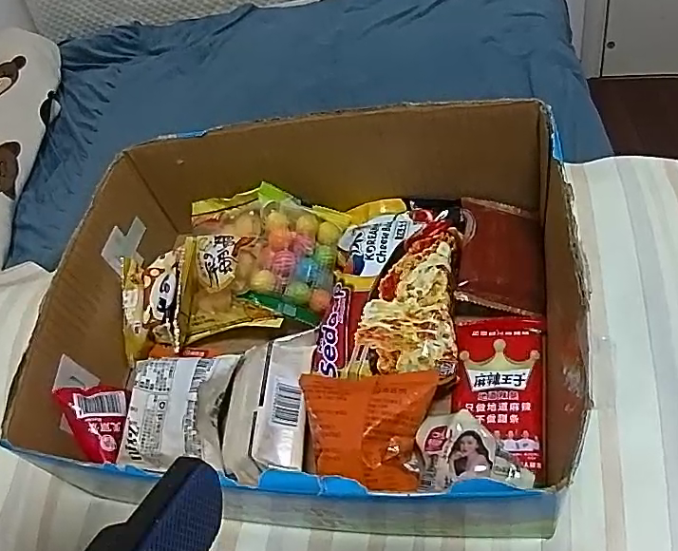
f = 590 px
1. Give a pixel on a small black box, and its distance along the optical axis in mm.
No small black box in view
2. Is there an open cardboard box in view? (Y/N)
Y
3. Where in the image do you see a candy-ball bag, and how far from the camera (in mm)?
<292, 254>, 452 mm
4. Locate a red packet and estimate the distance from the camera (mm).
<93, 420>, 395 mm
